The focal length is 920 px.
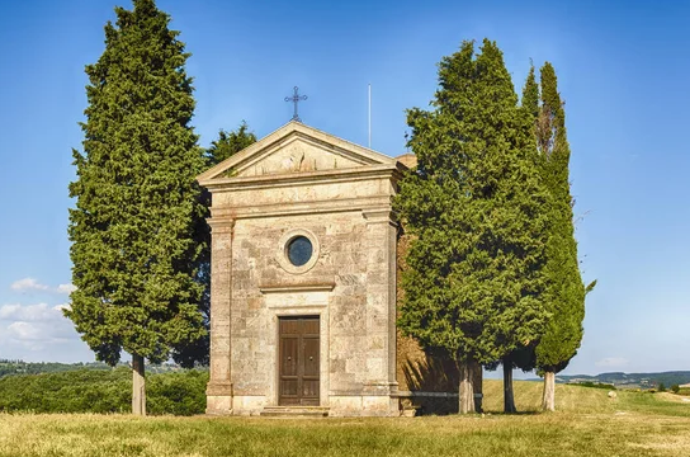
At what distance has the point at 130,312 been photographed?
1222 inches

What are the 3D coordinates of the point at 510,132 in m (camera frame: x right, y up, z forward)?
(5.41, 3.13, 30.20)

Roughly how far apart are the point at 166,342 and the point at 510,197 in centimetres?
1259

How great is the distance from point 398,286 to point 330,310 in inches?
101

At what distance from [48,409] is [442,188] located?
17.7 meters

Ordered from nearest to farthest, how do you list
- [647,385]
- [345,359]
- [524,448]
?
[524,448]
[345,359]
[647,385]

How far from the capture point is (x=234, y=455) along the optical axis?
1655 cm

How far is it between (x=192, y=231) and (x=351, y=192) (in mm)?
6411

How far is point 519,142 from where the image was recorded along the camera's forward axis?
30.7 m

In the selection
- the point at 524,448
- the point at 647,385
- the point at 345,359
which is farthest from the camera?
the point at 647,385

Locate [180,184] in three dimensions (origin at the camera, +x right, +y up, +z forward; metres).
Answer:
(-5.84, 1.56, 32.75)

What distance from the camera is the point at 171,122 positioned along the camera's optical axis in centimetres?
3297

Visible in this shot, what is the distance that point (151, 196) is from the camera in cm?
3222

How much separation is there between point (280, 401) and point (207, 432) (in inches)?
427

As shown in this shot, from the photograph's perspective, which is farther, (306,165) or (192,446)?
(306,165)

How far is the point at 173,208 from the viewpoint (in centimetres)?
3204

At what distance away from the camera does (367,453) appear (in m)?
16.7

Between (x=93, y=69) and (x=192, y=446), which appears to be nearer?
(x=192, y=446)

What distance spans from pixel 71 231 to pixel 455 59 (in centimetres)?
1457

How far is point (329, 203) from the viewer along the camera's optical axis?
30.7 meters

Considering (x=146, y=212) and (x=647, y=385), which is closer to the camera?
(x=146, y=212)

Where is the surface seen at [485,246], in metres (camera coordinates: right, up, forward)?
(4.49, -0.59, 29.61)

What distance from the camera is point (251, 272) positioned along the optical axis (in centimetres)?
3168
